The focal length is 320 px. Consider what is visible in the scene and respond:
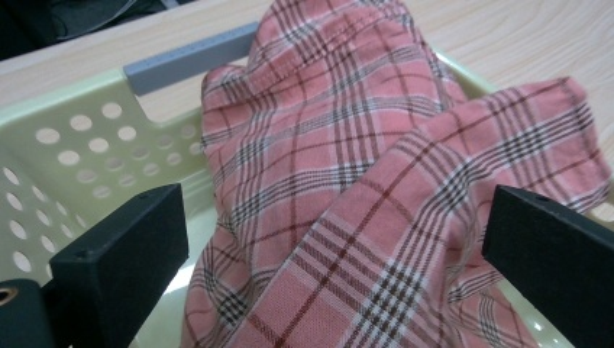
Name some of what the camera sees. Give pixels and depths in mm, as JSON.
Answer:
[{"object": "red plaid cloth", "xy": [348, 210], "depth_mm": 88}]

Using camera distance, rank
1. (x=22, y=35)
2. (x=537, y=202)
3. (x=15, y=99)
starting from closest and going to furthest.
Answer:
(x=537, y=202)
(x=15, y=99)
(x=22, y=35)

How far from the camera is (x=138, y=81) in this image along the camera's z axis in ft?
0.523

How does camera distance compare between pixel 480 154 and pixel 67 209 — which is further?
pixel 67 209

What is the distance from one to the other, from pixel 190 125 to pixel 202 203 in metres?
0.052

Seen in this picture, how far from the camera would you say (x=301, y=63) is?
0.531ft

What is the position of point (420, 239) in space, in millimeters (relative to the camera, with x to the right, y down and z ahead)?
(32, 18, 88)

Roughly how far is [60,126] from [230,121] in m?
0.081

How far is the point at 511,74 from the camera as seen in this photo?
284mm

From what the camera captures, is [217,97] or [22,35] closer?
[217,97]

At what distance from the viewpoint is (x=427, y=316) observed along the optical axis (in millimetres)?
78

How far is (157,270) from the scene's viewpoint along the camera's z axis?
76 mm

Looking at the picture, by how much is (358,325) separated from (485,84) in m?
0.132

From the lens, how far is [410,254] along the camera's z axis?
0.084 meters

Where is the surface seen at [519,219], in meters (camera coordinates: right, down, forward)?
(0.054, 0.012, 0.080)

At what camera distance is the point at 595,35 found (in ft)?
1.040

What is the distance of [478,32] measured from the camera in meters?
0.322

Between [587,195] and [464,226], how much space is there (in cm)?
6.1
